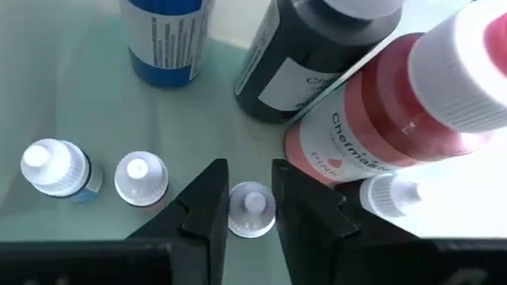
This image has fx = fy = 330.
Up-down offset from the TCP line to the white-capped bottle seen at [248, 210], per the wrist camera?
Down: 4 mm.

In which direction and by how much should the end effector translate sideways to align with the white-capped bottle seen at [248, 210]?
Left: 2 mm.

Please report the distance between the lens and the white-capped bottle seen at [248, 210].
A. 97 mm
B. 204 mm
A

